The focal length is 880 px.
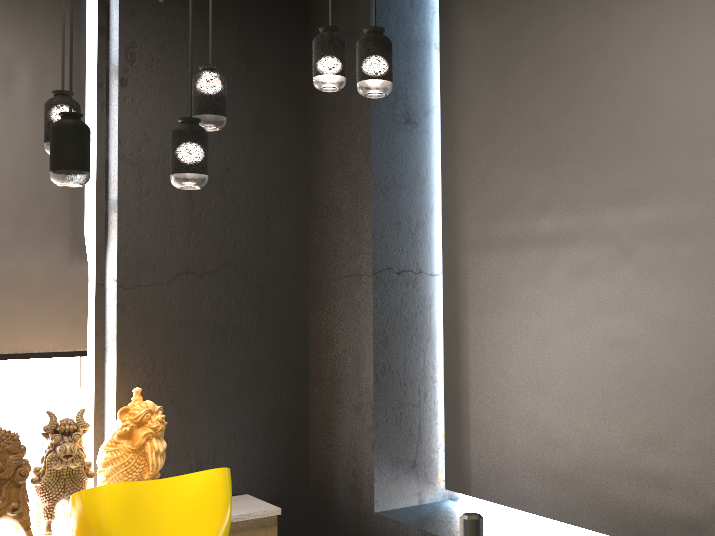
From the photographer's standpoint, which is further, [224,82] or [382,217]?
[382,217]

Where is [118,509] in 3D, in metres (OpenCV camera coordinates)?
(-0.90, 0.91, 3.41)

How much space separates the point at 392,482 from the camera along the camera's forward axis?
15.1ft

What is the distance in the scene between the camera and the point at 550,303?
13.3ft

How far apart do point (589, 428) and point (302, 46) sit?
2.75 m

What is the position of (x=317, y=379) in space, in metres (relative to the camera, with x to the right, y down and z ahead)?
(-0.23, 0.63, 5.04)

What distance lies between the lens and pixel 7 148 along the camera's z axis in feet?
14.8

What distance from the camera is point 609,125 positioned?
148 inches

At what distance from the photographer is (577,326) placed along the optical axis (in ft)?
12.9

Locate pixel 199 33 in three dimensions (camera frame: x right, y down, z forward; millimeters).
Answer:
(-861, -1281, 4838)

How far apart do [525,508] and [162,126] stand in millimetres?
2680

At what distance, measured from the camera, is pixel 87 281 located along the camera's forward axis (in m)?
4.69

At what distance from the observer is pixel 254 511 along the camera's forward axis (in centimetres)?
447

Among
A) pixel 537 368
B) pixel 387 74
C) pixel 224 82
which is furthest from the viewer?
pixel 537 368

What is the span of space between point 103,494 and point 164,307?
1.43m

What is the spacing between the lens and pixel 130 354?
459 centimetres

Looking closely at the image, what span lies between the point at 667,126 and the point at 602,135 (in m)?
0.35

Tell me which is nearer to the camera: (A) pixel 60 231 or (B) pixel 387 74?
(B) pixel 387 74

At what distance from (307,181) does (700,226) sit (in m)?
2.44

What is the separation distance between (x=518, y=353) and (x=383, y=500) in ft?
3.46

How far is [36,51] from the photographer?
15.1 feet

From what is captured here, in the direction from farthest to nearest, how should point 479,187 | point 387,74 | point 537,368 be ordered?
point 479,187, point 537,368, point 387,74

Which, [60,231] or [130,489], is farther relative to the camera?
[60,231]
